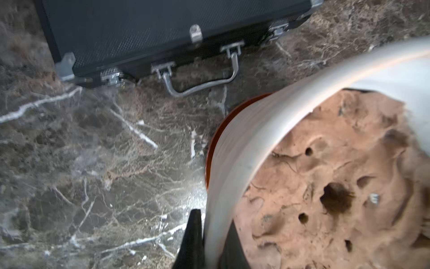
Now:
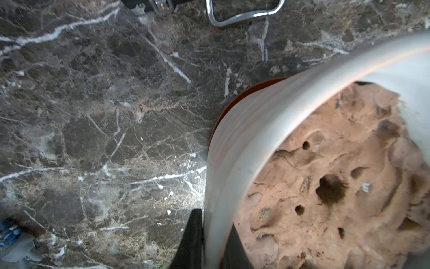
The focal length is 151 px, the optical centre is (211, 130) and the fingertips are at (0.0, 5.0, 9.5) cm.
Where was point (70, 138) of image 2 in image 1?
[35, 211]
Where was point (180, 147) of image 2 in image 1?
[151, 209]
